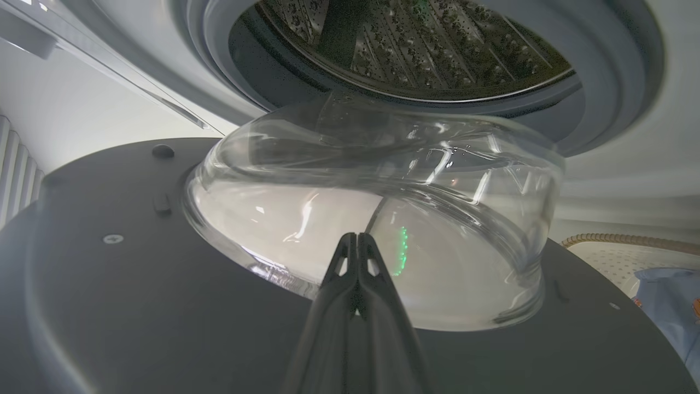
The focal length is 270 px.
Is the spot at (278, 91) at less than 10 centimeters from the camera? no
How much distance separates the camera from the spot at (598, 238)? 0.355 meters
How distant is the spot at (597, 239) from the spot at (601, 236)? 0.007 meters
